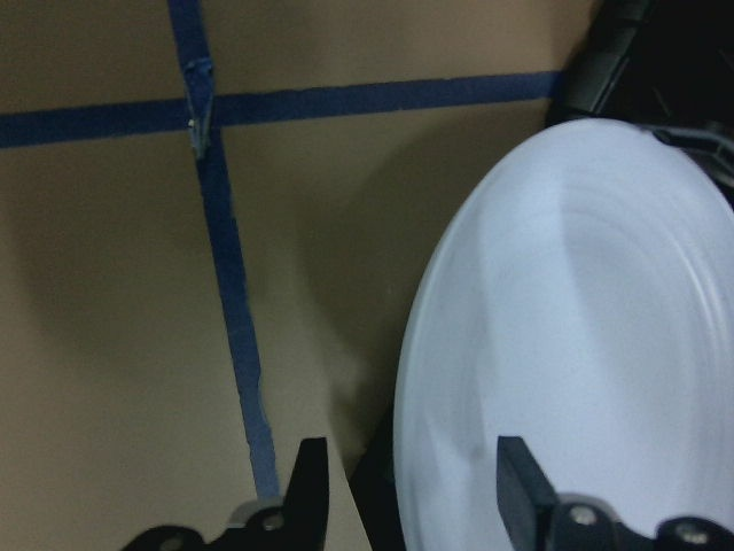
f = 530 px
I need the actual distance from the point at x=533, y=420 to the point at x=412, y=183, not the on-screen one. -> 10.2 centimeters
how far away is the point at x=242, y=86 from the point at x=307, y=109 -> 2.2 centimeters
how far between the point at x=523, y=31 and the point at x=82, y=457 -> 22.2 centimeters
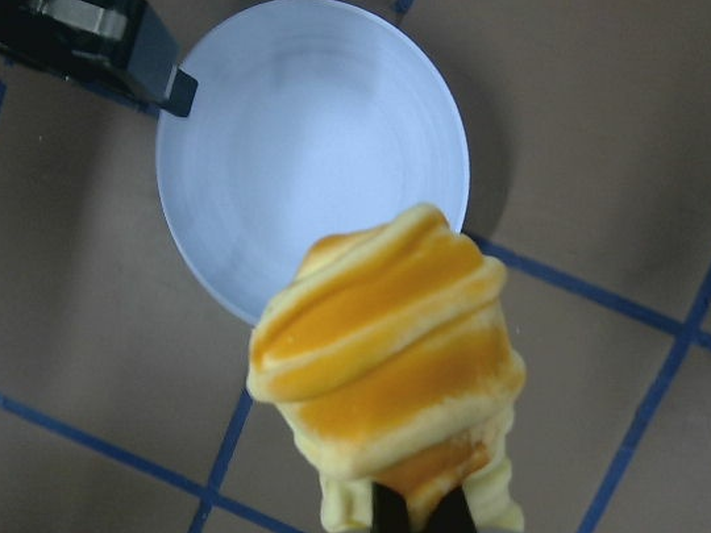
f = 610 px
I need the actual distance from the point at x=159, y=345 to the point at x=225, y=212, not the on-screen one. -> 10.8 centimeters
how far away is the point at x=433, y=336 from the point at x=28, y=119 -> 39.4 centimeters
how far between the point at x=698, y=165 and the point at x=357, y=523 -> 33.0 centimeters
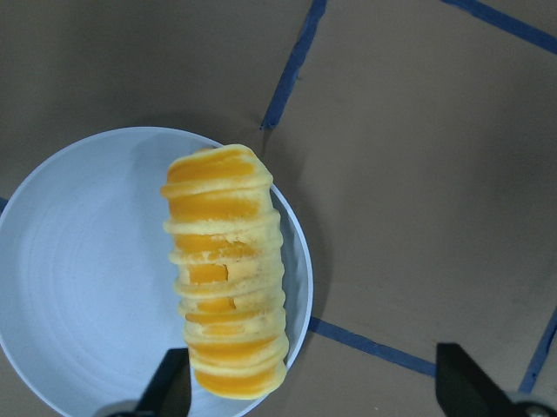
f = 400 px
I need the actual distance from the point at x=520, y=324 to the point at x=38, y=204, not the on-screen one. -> 33.8 centimeters
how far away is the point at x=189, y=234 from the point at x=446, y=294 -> 18.4 centimeters
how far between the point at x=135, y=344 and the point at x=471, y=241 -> 24.4 centimeters
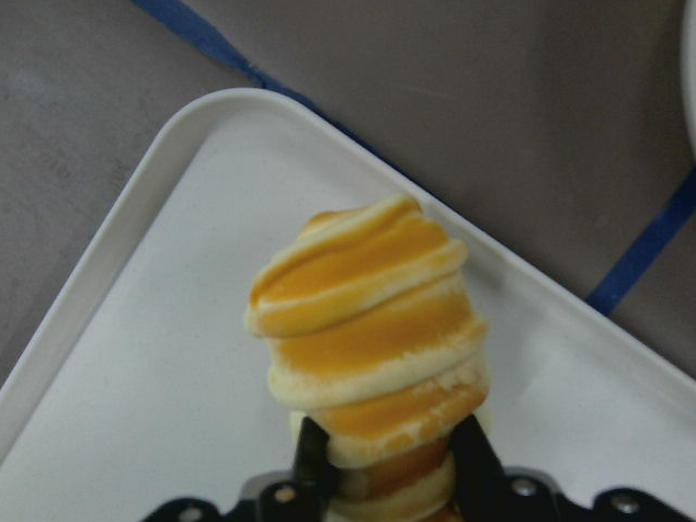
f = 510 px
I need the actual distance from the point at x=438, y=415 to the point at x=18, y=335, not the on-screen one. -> 15.7 centimeters
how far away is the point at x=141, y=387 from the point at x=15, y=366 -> 4.8 centimeters
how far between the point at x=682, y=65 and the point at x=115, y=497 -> 25.3 centimeters
